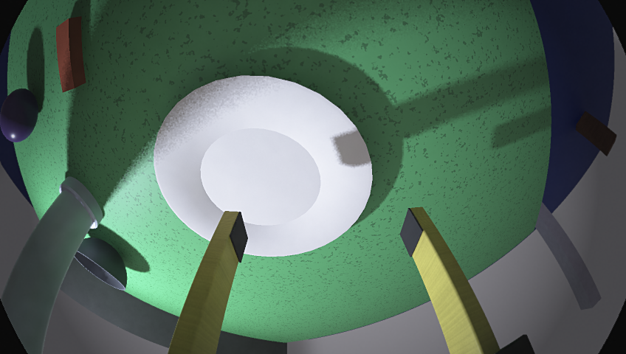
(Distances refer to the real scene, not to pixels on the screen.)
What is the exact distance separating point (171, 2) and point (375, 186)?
222 millimetres

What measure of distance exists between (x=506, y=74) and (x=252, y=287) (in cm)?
44.2

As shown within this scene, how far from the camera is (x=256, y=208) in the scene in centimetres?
18.8

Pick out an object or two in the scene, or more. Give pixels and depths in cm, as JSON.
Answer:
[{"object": "plate", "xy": [263, 164], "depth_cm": 15.9}, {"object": "bowl", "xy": [104, 260], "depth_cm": 20.1}]

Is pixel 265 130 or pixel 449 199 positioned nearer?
pixel 265 130

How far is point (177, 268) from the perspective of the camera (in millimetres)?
276

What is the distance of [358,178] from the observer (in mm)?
160

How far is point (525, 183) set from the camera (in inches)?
8.16

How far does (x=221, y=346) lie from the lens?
1.807 feet

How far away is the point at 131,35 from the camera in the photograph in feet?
0.281

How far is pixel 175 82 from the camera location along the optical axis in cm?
11.6

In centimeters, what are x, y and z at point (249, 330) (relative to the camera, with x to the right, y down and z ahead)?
(-22.2, 53.6, 56.7)

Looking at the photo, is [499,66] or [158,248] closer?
[499,66]

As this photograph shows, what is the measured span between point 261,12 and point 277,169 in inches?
4.57

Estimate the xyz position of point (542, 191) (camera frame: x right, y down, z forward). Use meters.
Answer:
(0.454, 0.028, 0.230)

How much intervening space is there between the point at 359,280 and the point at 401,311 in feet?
1.209

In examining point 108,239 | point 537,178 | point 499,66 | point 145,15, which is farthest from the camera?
point 108,239

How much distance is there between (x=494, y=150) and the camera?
168 millimetres
